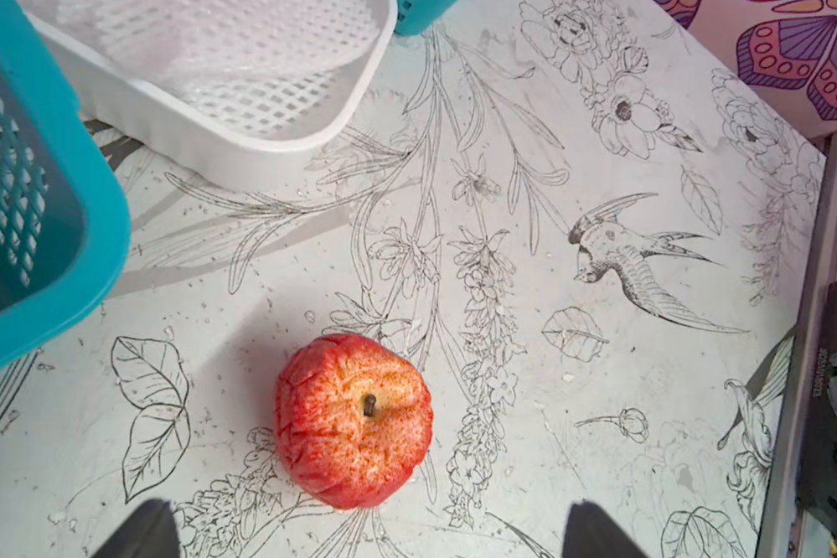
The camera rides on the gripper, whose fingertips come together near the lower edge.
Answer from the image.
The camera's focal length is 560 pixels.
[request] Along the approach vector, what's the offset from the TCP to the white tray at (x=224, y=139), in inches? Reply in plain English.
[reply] In the gripper's forward direction, the gap from the tips to the white tray at (x=224, y=139) measures 7.0 in.
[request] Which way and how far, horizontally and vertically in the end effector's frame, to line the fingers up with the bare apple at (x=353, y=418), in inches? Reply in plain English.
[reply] The in-plane displacement from the gripper axis to the bare apple at (x=353, y=418) amounts to 0.3 in left and 3.2 in down.
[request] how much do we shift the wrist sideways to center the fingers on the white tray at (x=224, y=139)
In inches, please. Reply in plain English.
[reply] Seen from the wrist camera, the white tray at (x=224, y=139) is offset from the fingertips by 2.6 in left.
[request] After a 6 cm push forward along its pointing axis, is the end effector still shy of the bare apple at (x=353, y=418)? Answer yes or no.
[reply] yes
